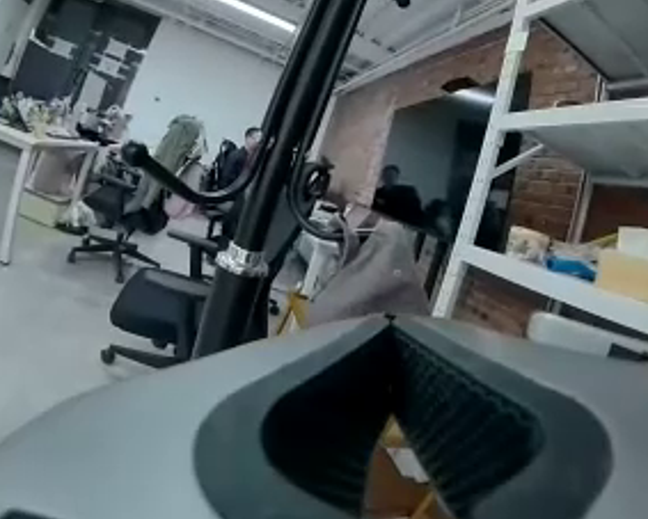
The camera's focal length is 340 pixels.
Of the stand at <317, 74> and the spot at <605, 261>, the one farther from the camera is the spot at <605, 261>.
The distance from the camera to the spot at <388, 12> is 8.7 ft.
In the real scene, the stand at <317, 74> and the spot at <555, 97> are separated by 5.4 ft, point to point.
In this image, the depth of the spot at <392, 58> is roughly 9.7 ft.
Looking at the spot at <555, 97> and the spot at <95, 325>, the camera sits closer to the spot at <555, 97>.
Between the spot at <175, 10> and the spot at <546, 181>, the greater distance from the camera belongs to the spot at <175, 10>.
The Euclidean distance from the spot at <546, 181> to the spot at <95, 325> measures 7.7 ft.
